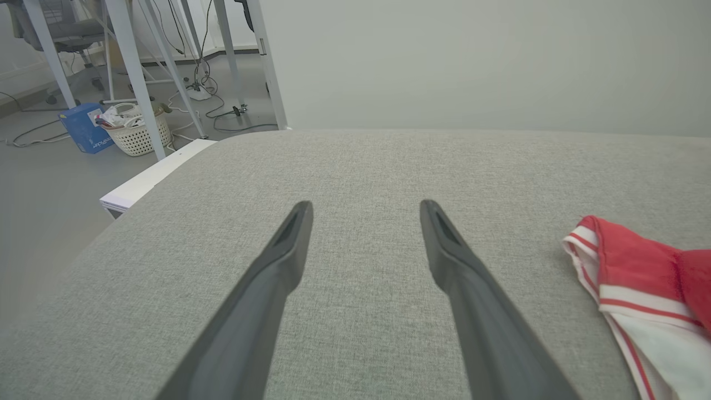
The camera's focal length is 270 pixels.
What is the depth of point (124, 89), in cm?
208.2
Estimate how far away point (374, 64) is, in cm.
58.1
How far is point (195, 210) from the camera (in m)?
0.293
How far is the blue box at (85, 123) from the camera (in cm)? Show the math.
Real span ≈ 23.6 cm
Edges: (77, 105), (98, 151)
Span in pixels = sqrt((98 - 77)^2 + (151 - 105)^2) = 51 px
Depth = focal length * real span / span in pixels = 270 * 23.6 / 51 = 124.9 cm
